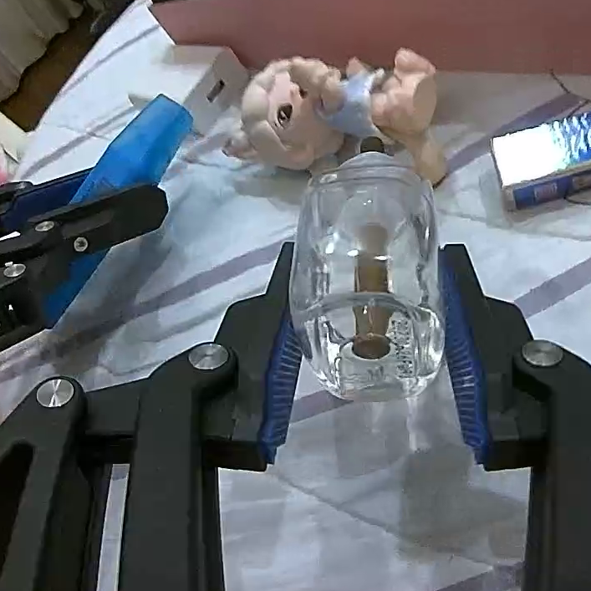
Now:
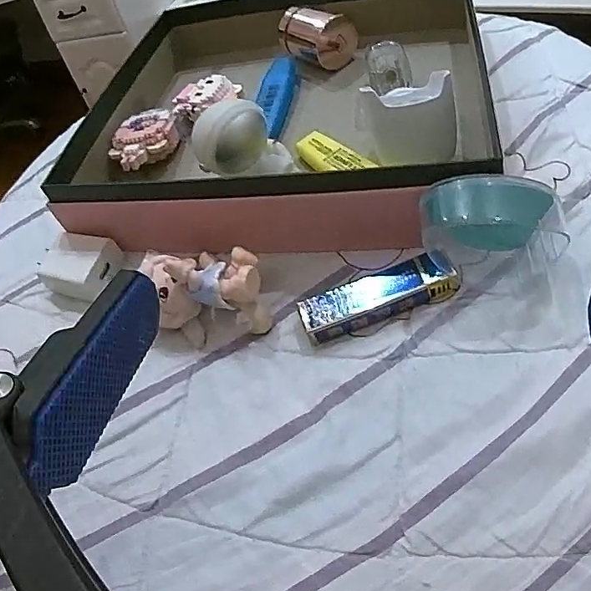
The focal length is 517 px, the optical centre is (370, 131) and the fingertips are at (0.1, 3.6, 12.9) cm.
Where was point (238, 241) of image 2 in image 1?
[406, 44]
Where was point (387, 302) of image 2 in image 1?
out of view
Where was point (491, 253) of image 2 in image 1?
out of view
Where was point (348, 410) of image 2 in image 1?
[555, 324]
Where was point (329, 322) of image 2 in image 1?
[538, 174]
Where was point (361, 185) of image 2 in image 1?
out of view
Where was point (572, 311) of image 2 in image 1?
out of view
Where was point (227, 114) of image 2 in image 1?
out of view
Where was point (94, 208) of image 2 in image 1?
[210, 5]
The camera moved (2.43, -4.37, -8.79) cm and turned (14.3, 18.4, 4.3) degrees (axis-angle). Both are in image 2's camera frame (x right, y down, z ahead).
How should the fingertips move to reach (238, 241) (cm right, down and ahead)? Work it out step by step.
In image 1: (406, 44)
Lens distortion: small
Corrected for the turn = (406, 44) rotated by (-14.3, -18.4, -4.3) degrees = (235, 178)
Parallax in y = 178 - 241 = -63 px
Pixels from centre = 178 - 131 = 47 px
Depth = (focal length * move down - pixels from centre * move ahead) / parallax = (517 * (-4.37) - 47 * (-8.79)) / (-63) = (-2259.29 - (-413.13)) / (-63) = -1846.16 / (-63) = 29.3 cm
Right of the camera ~ -7.8 cm
Down from the camera ~ 6.5 cm
From the fingertips = (right, down, depth) - fingertips = (-7.8, 6.5, 29.3) - (0.1, 3.6, 12.9) = (-7.9, 2.9, 16.4) cm
Between the fingers? no
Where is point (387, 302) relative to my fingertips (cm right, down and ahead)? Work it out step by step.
In image 1: out of view, so can't triangulate
Estimated depth ~ 24.1 cm
Right of the camera ~ 0.8 cm
Down from the camera ~ 8.3 cm
From the fingertips = (right, down, depth) - fingertips = (0.8, 8.3, 24.1) - (0.1, 3.6, 12.9) = (0.7, 4.7, 11.2) cm
Between the fingers? no
